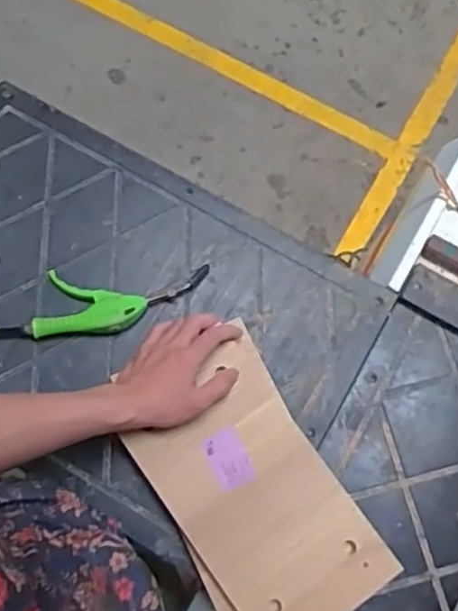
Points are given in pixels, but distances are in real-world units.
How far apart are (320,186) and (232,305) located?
966 mm

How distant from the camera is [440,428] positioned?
0.755 metres

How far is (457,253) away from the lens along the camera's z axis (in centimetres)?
82.1

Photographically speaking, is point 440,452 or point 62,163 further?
point 62,163

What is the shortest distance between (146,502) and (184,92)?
127.6cm

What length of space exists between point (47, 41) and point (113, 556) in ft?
4.959

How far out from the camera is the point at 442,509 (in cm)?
72.8

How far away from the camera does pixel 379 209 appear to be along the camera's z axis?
5.420ft

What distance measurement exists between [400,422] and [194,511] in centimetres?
25.6

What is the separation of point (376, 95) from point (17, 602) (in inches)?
64.51

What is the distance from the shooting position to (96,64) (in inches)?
67.81

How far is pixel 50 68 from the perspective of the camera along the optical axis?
1712mm

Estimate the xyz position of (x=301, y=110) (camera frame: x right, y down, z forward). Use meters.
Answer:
(0.188, -0.506, 1.744)

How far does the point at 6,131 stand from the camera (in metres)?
0.830

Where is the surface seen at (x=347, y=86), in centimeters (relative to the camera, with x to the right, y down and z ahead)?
(31.0, -57.2, 176.4)

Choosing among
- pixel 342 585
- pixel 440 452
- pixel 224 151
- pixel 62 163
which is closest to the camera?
pixel 342 585

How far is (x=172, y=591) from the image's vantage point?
898mm

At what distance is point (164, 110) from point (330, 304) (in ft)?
3.610

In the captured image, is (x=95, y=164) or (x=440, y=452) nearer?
(x=440, y=452)

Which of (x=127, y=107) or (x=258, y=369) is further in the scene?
(x=127, y=107)

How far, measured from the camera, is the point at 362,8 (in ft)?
5.970

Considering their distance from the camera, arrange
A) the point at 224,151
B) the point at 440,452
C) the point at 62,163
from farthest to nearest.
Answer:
the point at 224,151 > the point at 62,163 > the point at 440,452

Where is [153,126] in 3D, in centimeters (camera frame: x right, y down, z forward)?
(-19.3, -45.8, 170.8)
